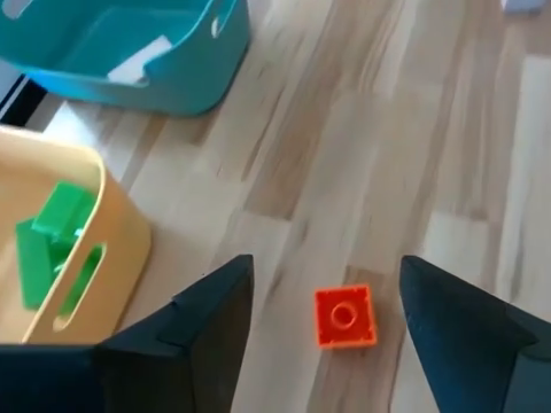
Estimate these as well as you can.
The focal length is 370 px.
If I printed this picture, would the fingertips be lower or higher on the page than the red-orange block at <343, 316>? Higher.
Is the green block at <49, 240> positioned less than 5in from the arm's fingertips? No.
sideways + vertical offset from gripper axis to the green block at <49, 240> 6.9in to the left / 1.9in down.
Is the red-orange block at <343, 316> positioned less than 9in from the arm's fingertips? Yes.
